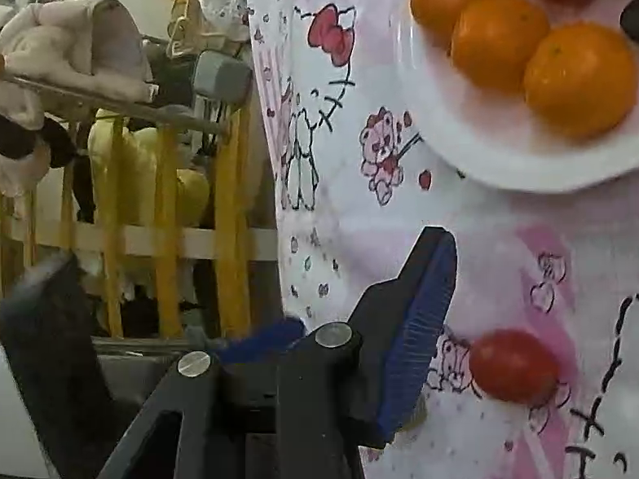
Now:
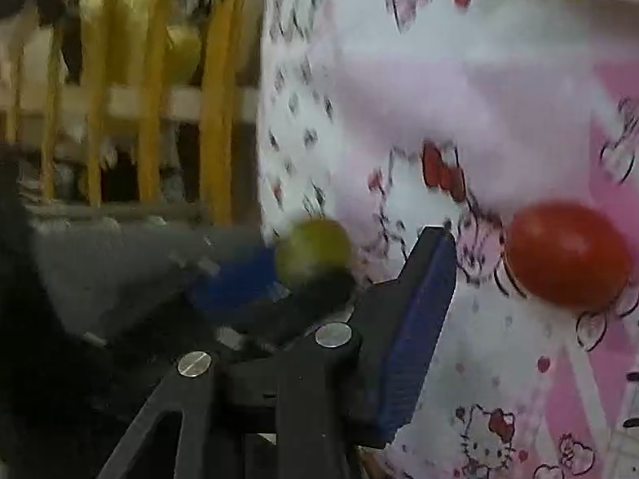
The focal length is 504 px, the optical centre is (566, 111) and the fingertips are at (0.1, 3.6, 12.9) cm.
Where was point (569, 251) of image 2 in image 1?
[511, 364]
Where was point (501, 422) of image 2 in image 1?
out of view
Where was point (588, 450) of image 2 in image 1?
out of view
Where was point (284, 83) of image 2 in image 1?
[298, 247]
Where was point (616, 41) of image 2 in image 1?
[530, 213]
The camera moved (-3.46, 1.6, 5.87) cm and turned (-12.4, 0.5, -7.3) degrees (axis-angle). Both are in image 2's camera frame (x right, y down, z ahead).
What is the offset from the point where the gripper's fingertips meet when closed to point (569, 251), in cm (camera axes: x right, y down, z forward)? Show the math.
Same point in image 1: (511, 364)
Lens distortion: too large to triangulate
Estimated depth ≈ 13.8 cm
Right of the camera = (x - centre x) × depth / focal length = (569 - 566) × 13.8 / 504 = 0.1 cm
Down from the camera = (y - centre y) × depth / focal length = (251 - 111) × 13.8 / 504 = 3.8 cm
Offset = (right, down, depth) - fingertips = (0.1, 3.8, 13.8) - (0.1, 3.6, 12.9) = (0.0, 0.2, 0.9) cm
Between the fingers? maybe
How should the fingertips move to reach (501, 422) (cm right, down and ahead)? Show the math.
Same point in image 1: out of view, so can't triangulate
Estimated depth ≈ 14.8 cm
Right of the camera ≈ -2.2 cm
Down from the camera ≈ 10.7 cm
Offset = (right, down, depth) - fingertips = (-2.2, 10.7, 14.8) - (0.1, 3.6, 12.9) = (-2.3, 7.1, 1.9) cm
Between the fingers? no
